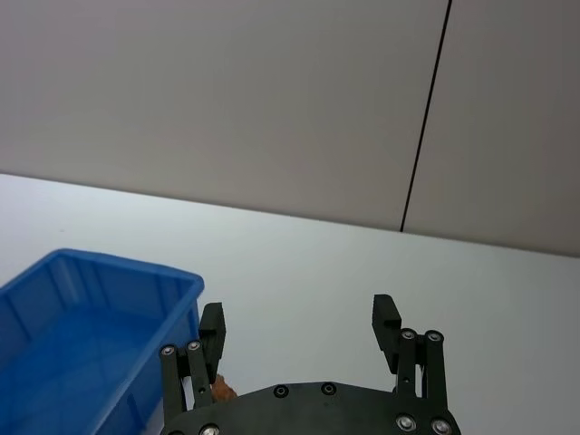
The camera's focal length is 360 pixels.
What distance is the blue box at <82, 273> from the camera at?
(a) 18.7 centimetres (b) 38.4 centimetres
(b) 38.4 centimetres

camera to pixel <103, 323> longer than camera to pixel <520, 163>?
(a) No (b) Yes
(a) No

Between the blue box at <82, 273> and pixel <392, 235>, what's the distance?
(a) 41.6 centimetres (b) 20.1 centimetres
(a) 41.6 centimetres

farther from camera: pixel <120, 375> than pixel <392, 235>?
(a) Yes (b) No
(b) No

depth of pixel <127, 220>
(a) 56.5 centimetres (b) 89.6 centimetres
(a) 56.5 centimetres

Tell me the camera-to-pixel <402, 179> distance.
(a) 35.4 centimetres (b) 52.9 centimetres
(b) 52.9 centimetres

